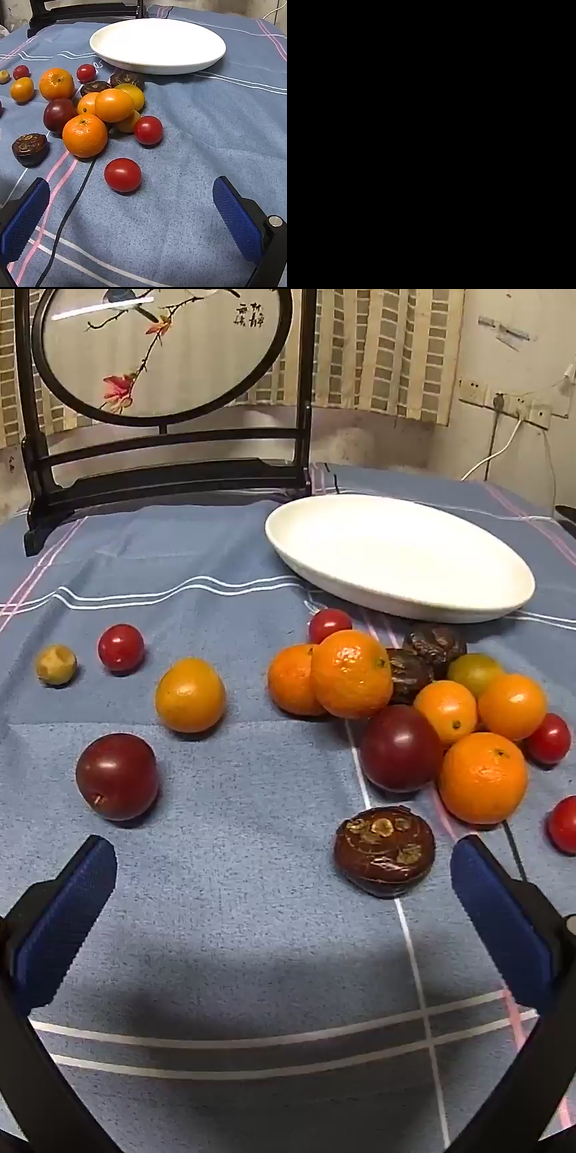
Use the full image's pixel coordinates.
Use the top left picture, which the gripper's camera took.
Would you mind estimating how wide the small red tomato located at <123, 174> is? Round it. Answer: 3 centimeters, roughly.
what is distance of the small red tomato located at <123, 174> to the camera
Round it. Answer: I'd estimate 16 centimeters.
